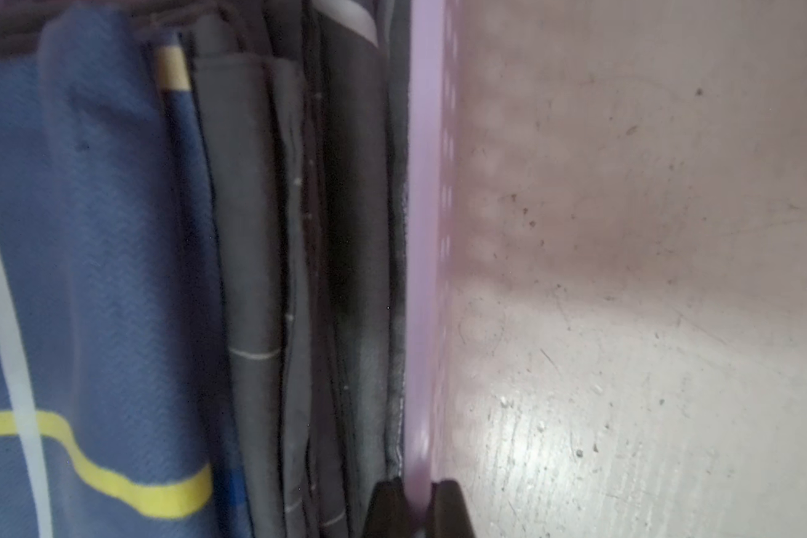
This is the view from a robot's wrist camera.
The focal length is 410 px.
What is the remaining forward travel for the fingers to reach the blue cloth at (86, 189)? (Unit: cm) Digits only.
2.5
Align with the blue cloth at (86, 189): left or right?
left
